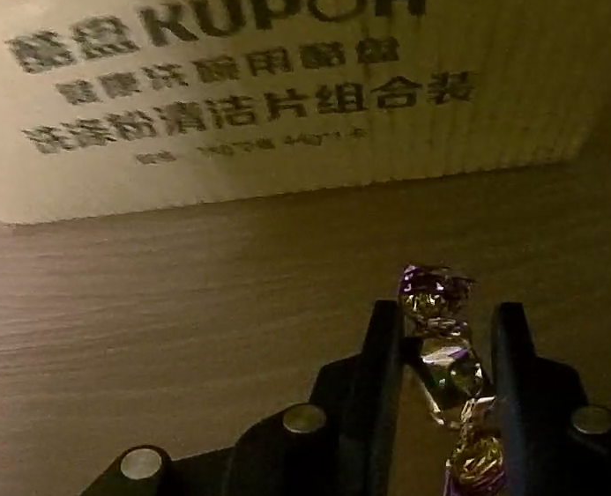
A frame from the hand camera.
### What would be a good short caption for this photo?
Robot gripper reaching for a wrapped candy

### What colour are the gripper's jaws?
The gripper's jaws are black.

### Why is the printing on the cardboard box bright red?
It isn't red; the printing is dark.

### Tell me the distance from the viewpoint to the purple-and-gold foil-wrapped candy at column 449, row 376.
115 mm.

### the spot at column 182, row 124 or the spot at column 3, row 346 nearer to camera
The spot at column 182, row 124.

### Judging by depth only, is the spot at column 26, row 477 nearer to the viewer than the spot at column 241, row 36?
No.

